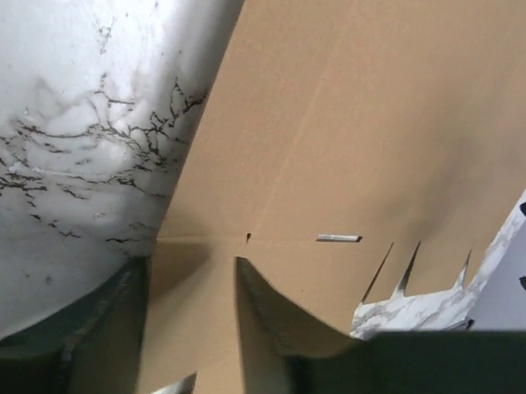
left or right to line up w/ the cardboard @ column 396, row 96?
right

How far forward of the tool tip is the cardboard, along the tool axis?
10.1 centimetres

